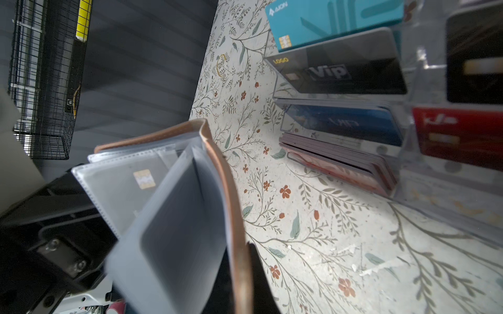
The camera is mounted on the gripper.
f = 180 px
Operator: Where would the red card near column 446, row 141 land, bottom or top, once the image is given a quarter-turn counterclockwise? Format: JSON
Robot: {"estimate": "top"}
Operator: In the camera image, which side of the red card near column 446, row 141, left or right, is the one farther from the gripper? Format: JSON
Robot: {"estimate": "right"}
